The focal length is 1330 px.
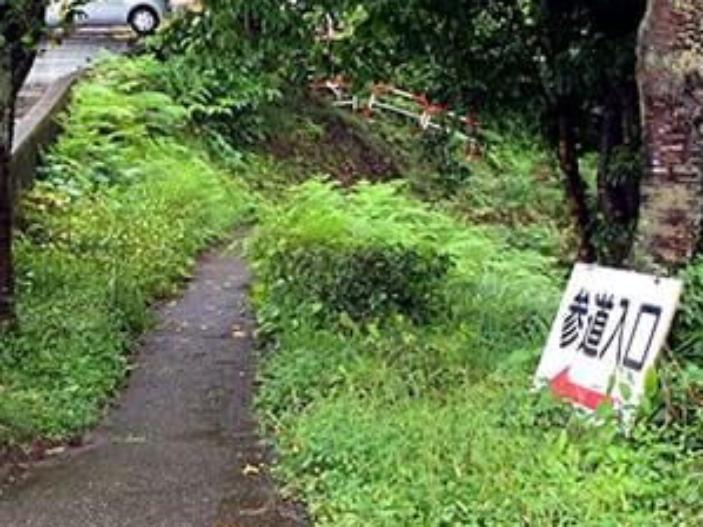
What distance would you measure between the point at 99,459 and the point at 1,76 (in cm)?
196

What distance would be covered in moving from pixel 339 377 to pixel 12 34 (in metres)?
2.23

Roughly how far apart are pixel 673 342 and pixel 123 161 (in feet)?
26.4

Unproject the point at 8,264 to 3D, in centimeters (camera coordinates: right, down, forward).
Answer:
(-173, 1, 661)

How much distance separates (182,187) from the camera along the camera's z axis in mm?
12011

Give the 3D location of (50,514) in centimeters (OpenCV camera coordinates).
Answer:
(-112, 93, 491)

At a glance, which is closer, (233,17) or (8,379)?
(8,379)

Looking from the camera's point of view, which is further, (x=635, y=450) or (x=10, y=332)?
(x=10, y=332)

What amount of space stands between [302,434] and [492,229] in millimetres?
9711

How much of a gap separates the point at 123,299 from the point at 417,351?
2.20 meters

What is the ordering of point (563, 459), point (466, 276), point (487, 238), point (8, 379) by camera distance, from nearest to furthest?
point (563, 459) < point (8, 379) < point (466, 276) < point (487, 238)

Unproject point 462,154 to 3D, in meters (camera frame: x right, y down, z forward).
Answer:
(1.47, -1.47, 17.84)

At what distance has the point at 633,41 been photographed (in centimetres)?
656

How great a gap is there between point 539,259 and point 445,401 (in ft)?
21.5

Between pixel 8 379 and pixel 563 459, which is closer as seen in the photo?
pixel 563 459

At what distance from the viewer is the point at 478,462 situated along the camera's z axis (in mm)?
4615

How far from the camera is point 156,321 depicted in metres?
8.13

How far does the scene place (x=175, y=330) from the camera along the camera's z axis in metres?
7.95

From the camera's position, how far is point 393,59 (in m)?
7.53

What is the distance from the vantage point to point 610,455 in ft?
14.8

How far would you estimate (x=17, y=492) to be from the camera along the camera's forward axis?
5.10 m

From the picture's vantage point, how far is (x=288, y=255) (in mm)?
8531

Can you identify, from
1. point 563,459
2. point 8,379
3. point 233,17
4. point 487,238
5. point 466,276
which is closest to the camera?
point 563,459
